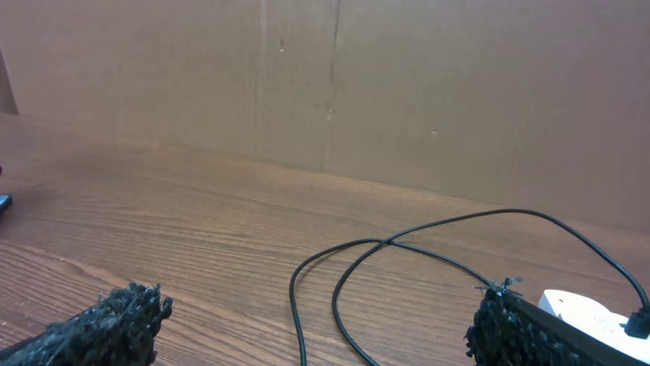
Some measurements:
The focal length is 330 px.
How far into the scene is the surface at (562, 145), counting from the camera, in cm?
Somewhere near 52.9 centimetres.
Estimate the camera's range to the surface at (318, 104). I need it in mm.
618 millimetres, roughly.
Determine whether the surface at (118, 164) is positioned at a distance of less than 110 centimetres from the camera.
Yes
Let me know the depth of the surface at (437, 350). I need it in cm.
30.3 centimetres from the camera.
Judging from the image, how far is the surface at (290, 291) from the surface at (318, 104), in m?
Close to 0.376 metres.
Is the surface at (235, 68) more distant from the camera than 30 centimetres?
Yes
